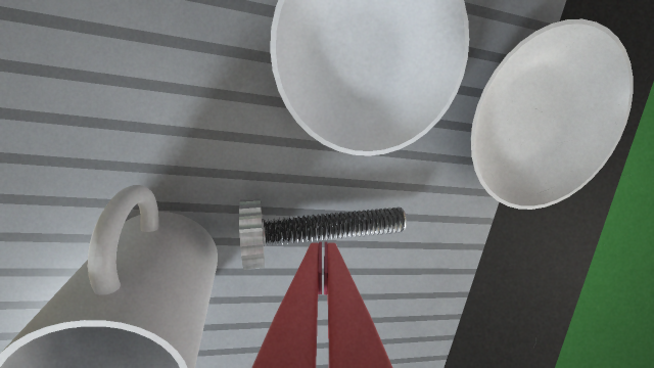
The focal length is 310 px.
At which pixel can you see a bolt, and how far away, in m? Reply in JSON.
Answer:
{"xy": [309, 228], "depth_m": 0.213}

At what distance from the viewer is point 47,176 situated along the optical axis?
0.638ft

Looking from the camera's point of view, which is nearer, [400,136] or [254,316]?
[400,136]

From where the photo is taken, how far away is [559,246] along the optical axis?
0.32 metres

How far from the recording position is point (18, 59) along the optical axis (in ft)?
0.57

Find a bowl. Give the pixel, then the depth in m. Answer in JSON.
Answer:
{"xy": [552, 113], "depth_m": 0.255}

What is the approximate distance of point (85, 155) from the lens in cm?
19.5

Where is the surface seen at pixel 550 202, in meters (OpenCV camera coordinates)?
(0.188, 0.016, 0.257)

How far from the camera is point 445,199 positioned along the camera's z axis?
0.869 feet

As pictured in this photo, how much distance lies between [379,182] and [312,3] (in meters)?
0.13

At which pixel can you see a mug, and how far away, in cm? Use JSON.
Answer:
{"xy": [136, 302], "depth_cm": 13.6}

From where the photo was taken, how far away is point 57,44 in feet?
0.57

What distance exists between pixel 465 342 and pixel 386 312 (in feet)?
0.38

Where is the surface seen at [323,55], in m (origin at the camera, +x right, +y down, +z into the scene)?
(-0.002, -0.085, 0.202)

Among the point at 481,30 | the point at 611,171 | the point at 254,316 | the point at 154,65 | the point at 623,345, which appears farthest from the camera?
the point at 623,345

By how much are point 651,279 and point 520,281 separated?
1730 mm

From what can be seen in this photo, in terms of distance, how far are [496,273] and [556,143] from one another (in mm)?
136

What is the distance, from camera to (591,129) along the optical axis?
0.26 m

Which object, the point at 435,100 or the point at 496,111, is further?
the point at 496,111

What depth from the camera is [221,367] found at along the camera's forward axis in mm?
272
